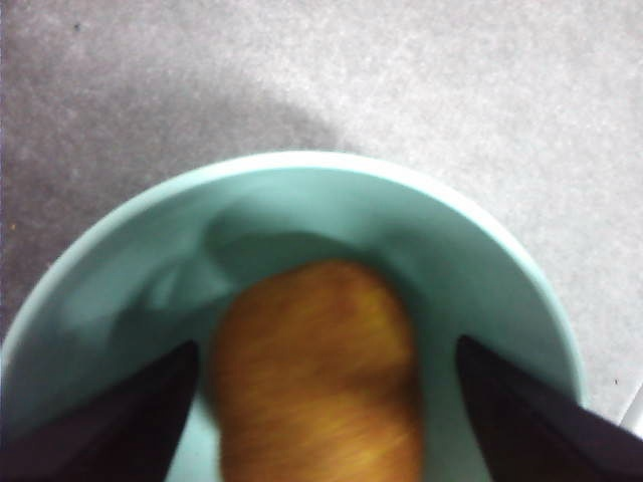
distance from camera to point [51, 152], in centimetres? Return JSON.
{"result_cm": 13.4}
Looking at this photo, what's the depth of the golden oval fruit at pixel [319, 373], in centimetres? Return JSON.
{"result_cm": 10.2}
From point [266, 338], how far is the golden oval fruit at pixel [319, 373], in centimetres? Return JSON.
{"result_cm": 1.4}
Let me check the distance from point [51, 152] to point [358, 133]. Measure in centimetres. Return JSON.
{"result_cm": 9.2}
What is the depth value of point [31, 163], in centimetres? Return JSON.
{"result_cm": 13.3}
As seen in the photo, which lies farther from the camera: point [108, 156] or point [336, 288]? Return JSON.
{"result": "point [108, 156]"}
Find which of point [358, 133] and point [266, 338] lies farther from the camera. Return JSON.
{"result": "point [358, 133]"}
